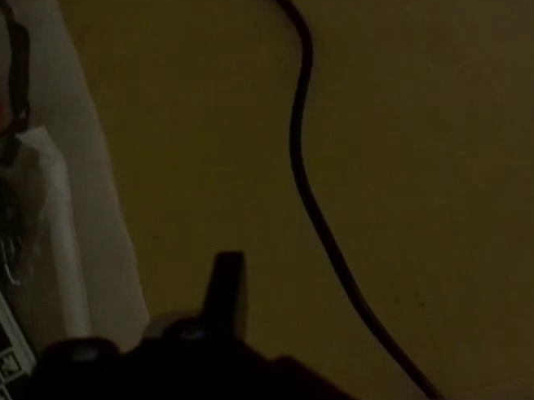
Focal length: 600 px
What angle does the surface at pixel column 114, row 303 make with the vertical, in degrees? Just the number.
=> 82
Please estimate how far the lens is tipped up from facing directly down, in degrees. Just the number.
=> 14
